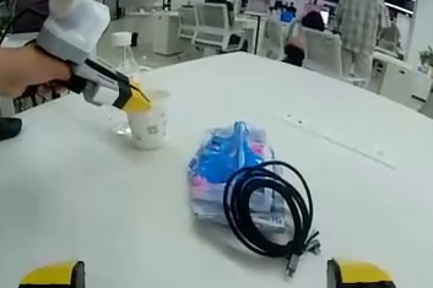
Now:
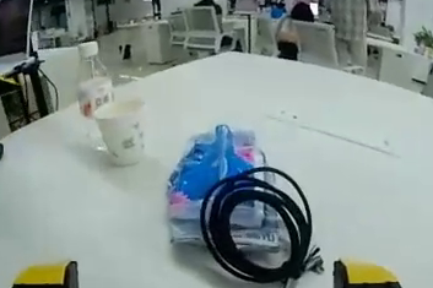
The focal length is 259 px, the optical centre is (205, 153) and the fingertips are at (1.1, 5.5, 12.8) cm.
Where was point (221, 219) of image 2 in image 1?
[242, 201]
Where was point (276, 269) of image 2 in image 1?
[282, 246]
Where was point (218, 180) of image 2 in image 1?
[238, 169]
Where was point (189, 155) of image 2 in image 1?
[207, 145]
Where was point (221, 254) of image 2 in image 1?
[240, 229]
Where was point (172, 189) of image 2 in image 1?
[192, 174]
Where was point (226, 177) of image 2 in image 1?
[244, 166]
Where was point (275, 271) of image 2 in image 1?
[282, 248]
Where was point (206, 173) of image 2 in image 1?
[224, 162]
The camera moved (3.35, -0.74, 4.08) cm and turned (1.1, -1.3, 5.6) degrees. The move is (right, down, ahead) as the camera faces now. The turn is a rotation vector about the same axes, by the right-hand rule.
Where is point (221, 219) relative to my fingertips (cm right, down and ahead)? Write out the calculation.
Match in image 1: (242, 201)
Lens distortion: small
Corrected for the turn = (242, 201) rotated by (-1.1, 1.3, -5.6) degrees = (253, 202)
Disparity in x = 253 - 221 = 32 px
Pixels from centre = 253 - 205 = 48 px
Depth = (focal length · move right - pixels from centre · move ahead) / disparity = (259 · 3.35 - 48 · 4.08) / 32 = (867.65 - 195.84) / 32 = 671.81 / 32 = 21.0 cm
Right of the camera ≈ 1.4 cm
Down from the camera ≈ 5.5 cm
From the fingertips = (right, down, depth) - fingertips = (1.4, 5.5, 21.0) - (1.1, 5.5, 12.8) = (0.3, 0.0, 8.2) cm
Would the fingertips close on that exact spot? no
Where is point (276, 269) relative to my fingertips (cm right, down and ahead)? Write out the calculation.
Match in image 1: (282, 246)
Lens distortion: too large to triangulate
Estimated depth ≈ 20.3 cm
Right of the camera ≈ 6.2 cm
Down from the camera ≈ 10.0 cm
From the fingertips = (right, down, depth) - fingertips = (6.2, 10.0, 20.3) - (1.1, 5.5, 12.8) = (5.1, 4.5, 7.5) cm
Would the fingertips close on that exact spot? no
